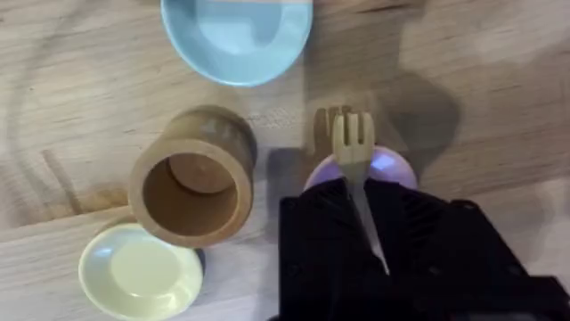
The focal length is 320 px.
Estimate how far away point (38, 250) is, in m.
0.22
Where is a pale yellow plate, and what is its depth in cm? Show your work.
Location: (141, 273)
Endpoints: (84, 250), (192, 302)
Size in the image = sqrt((192 - 84)^2 + (302 - 250)^2) = 120 px
Real size: about 7.9 cm
Depth = focal length * real size / size in the image = 320 * 7.9 / 120 = 21.1 cm
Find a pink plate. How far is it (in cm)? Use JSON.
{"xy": [390, 167], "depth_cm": 21.1}
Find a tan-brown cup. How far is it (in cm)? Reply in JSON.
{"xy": [191, 181], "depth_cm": 20.0}
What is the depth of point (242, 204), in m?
0.16
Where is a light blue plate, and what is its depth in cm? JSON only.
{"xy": [237, 33], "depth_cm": 18.1}
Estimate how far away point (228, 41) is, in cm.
18.2
